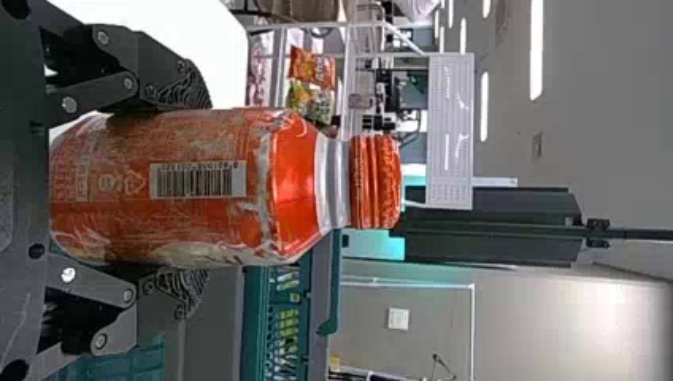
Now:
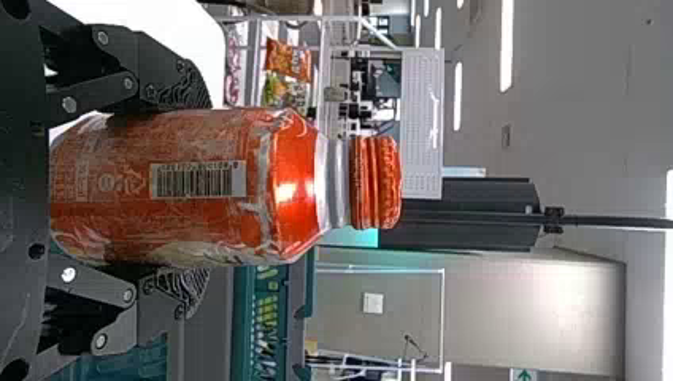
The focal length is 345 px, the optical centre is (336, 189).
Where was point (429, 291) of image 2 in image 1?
[458, 308]
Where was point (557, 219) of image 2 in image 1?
[602, 232]
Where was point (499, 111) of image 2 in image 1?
[529, 121]
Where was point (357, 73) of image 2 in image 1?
[381, 85]
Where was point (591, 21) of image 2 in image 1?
[631, 23]
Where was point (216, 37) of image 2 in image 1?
[236, 39]
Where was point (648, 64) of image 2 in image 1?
out of view
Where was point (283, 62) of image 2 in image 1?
[307, 70]
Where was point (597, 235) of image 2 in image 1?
[644, 251]
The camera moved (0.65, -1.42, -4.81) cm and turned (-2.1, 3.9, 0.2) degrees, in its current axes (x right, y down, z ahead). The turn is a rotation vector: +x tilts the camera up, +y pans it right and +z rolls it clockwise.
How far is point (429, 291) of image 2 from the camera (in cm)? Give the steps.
In image 1: (458, 308)
Lens distortion: small
With the camera's turn undone = (458, 308) rotated by (2.1, -3.9, -0.2) degrees = (431, 291)
Shift in x = 431 - 429 = 2 px, too small to triangulate
Depth by eye: about 224.5 cm
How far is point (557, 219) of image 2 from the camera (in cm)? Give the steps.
In image 1: (602, 232)
Lens distortion: small
With the camera's turn undone = (602, 232) rotated by (2.1, -3.9, -0.2) degrees = (566, 217)
Shift in x = 566 - 557 = 9 px, too small to triangulate
Depth by eye: about 142.9 cm
